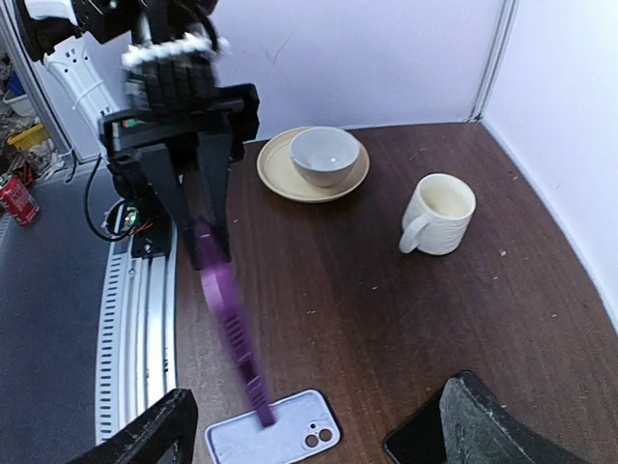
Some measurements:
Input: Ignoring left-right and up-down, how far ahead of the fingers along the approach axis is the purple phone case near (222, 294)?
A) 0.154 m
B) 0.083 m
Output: B
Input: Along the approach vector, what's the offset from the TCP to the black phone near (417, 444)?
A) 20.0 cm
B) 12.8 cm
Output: B
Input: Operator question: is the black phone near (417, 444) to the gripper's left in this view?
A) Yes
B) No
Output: B
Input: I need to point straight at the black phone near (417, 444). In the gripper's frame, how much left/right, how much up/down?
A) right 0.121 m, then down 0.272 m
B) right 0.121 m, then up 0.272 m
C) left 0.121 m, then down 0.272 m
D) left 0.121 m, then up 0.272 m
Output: A
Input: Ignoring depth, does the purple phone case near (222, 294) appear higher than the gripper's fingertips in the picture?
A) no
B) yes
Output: B
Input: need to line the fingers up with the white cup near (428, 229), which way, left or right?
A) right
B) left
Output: A
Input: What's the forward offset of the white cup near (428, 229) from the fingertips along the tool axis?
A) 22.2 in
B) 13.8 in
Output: B
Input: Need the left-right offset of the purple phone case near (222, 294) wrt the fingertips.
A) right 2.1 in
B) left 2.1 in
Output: B
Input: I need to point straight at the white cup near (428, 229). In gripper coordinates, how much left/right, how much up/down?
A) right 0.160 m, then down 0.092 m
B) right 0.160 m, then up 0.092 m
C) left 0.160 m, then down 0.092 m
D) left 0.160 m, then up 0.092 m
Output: A
